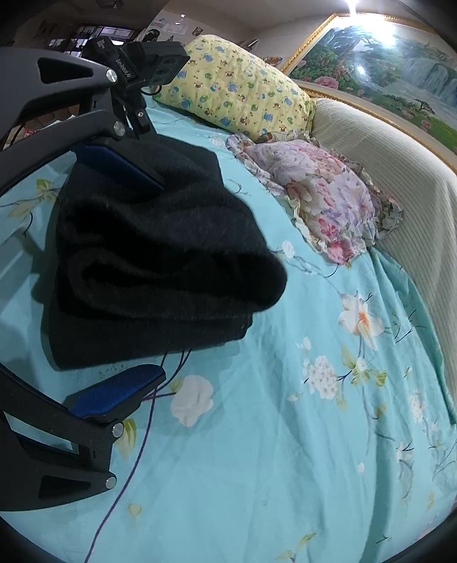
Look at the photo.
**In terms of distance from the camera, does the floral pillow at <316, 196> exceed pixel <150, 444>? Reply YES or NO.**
YES

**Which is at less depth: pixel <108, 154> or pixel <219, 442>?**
pixel <108, 154>

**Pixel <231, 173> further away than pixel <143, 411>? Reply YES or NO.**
YES

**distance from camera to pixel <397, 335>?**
approx. 0.290 meters

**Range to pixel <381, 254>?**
approx. 0.396 meters

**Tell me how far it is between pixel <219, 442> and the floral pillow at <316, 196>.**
approx. 0.449 meters

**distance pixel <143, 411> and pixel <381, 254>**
approx. 0.516 meters

